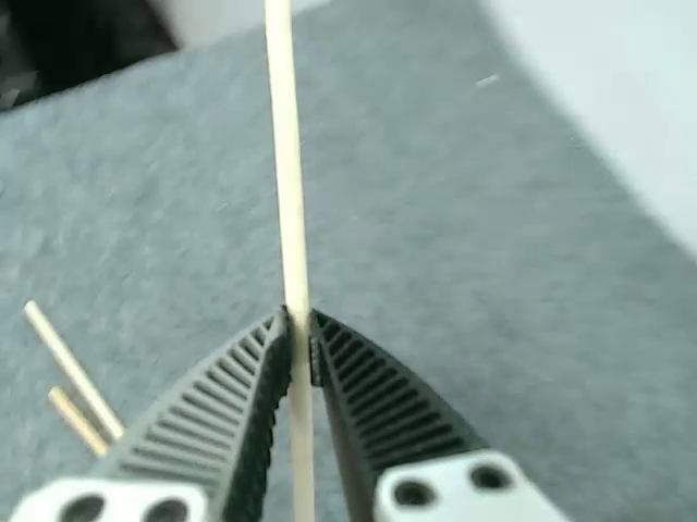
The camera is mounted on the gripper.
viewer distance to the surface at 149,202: 15.0 in.
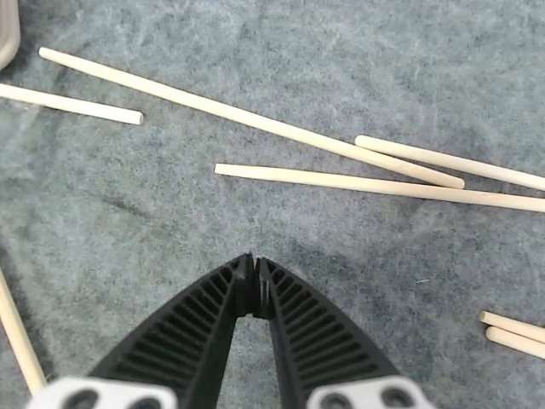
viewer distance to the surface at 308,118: 6.9 in.
